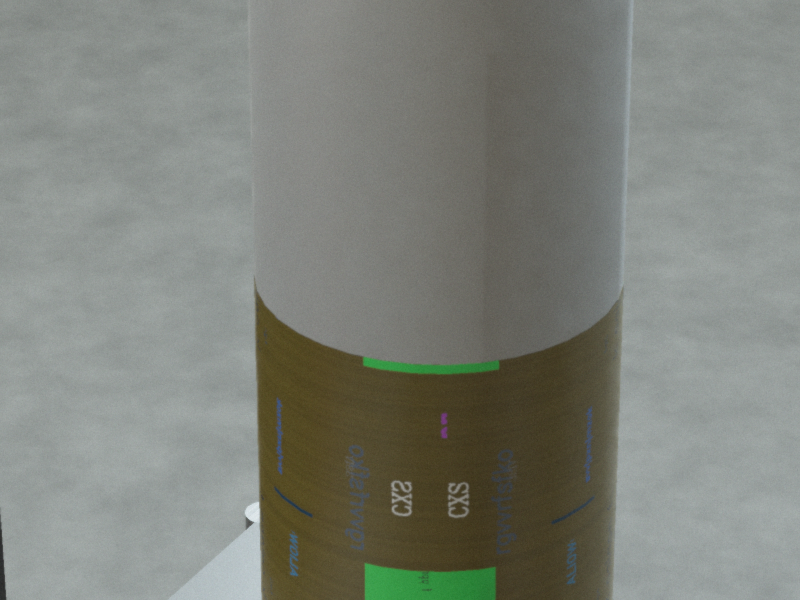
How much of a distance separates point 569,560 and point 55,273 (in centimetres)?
246.6

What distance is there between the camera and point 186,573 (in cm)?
283.4

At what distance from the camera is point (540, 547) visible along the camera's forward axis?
0.826 m

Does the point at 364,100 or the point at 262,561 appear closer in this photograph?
the point at 364,100

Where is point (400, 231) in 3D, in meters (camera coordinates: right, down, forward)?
(0.000, -0.015, 0.778)

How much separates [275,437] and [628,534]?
2071mm

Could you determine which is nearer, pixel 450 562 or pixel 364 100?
pixel 364 100

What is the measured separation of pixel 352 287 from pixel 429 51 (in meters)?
0.063

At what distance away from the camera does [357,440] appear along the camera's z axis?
0.809 metres

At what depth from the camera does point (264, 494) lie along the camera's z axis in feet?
2.783

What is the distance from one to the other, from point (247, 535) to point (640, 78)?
265.7 centimetres

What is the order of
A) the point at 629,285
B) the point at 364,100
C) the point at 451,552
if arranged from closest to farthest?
the point at 364,100
the point at 451,552
the point at 629,285

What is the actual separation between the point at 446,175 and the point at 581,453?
0.293 feet

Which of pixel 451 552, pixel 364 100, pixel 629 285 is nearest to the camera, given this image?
pixel 364 100

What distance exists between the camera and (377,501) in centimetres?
81.5

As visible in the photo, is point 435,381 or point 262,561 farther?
point 262,561

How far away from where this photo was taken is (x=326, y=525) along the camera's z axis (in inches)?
32.50

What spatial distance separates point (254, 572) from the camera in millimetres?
998

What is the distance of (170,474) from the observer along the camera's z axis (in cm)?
296.5

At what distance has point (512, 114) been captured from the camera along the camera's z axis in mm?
766

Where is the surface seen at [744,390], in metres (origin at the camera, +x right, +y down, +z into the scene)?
(0.304, 0.080, 3.086)

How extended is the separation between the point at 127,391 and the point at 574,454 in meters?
2.281

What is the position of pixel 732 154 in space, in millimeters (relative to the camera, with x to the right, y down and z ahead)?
(332, -145, 3487)
